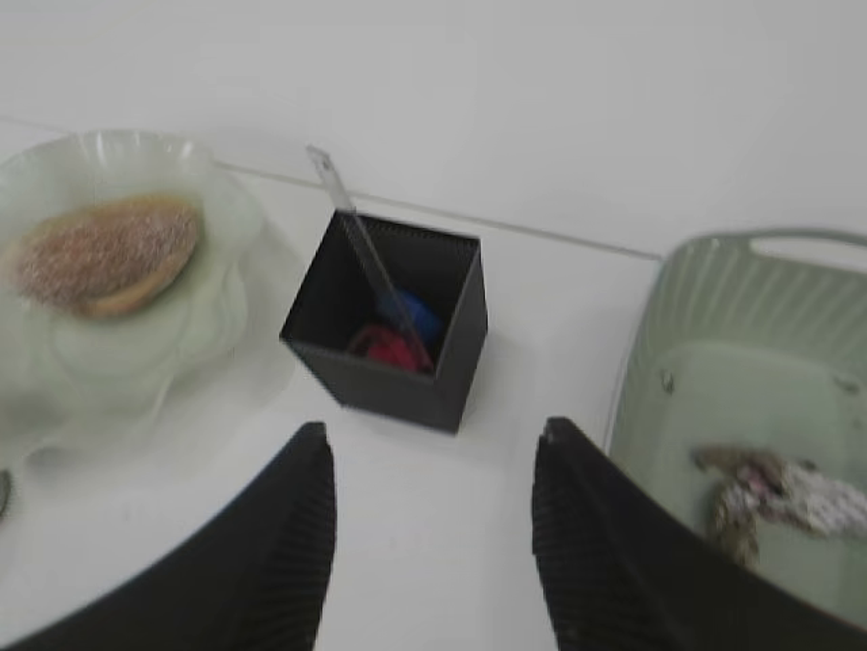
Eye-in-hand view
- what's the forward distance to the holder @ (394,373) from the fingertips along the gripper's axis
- Estimated 14.6 centimeters.
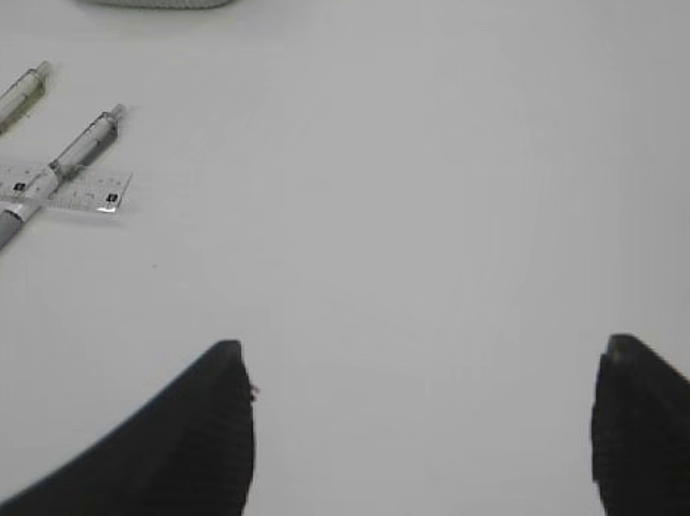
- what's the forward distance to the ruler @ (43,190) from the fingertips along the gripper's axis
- Estimated 27.2 centimeters.
